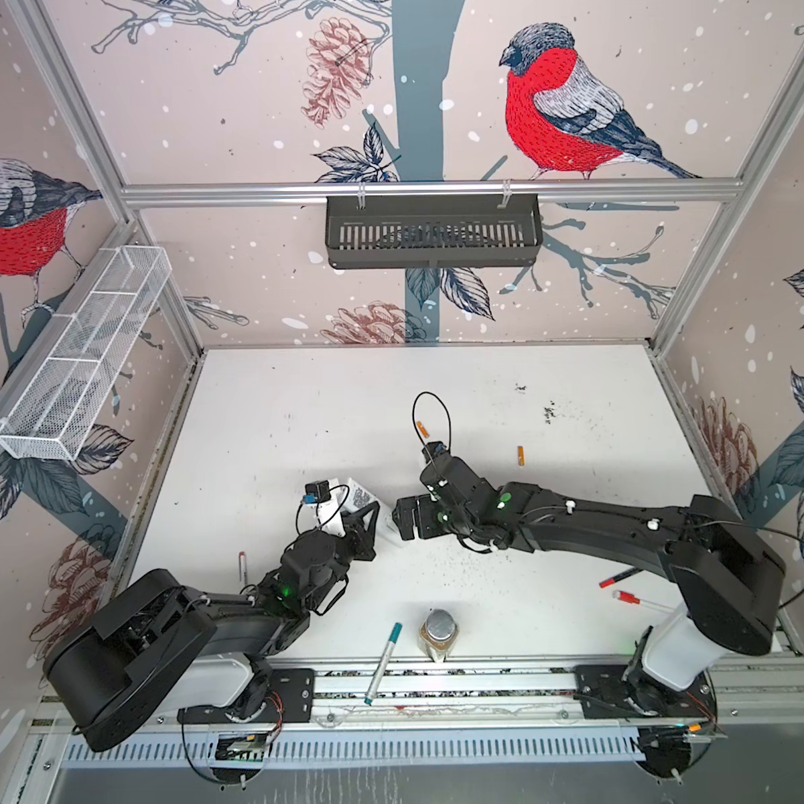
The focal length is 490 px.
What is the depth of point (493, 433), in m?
1.089
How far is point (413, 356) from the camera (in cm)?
127.9
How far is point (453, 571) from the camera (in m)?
0.876
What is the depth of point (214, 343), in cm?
130.3
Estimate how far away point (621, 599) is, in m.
0.838
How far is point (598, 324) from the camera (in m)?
1.236
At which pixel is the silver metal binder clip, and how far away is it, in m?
(439, 629), 0.707 m
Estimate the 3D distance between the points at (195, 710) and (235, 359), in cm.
77.4
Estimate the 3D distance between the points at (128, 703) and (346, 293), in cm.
92.0
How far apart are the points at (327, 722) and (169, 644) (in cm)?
40.0
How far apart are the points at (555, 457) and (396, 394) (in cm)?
38.0
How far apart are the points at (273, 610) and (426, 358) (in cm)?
76.6
